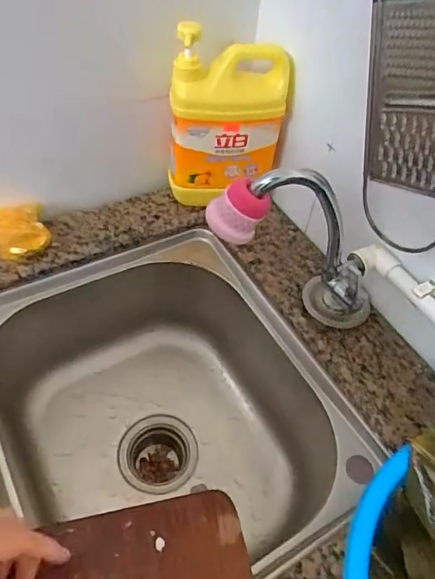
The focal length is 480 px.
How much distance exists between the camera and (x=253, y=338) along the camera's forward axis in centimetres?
75.6

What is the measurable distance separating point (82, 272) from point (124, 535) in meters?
0.343

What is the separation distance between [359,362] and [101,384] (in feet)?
1.283

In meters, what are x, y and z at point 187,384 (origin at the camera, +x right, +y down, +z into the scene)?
(-0.046, 0.144, 0.736)

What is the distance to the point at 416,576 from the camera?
37.2cm

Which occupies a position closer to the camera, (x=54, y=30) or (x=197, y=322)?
(x=54, y=30)

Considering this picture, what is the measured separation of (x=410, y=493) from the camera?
0.380 m

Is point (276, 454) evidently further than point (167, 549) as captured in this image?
Yes

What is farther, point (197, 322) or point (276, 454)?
point (197, 322)

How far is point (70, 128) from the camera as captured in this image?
0.520 m

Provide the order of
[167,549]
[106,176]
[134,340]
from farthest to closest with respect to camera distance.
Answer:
[134,340] → [106,176] → [167,549]

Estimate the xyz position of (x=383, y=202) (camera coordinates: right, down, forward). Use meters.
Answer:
(0.260, -0.136, 0.740)

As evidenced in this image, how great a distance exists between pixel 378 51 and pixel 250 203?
8.41 inches

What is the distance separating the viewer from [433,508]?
372 mm

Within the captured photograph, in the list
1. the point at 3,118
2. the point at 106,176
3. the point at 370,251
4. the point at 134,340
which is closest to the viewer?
the point at 3,118

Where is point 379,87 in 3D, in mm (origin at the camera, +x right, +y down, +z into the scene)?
(166, -207, 481)

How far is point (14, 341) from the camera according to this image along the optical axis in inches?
25.25

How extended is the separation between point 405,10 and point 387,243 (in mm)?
230

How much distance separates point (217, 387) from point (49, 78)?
485 mm

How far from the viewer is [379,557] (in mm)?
387

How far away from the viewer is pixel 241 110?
570 mm

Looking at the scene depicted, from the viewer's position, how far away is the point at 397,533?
386mm

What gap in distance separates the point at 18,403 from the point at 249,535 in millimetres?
356
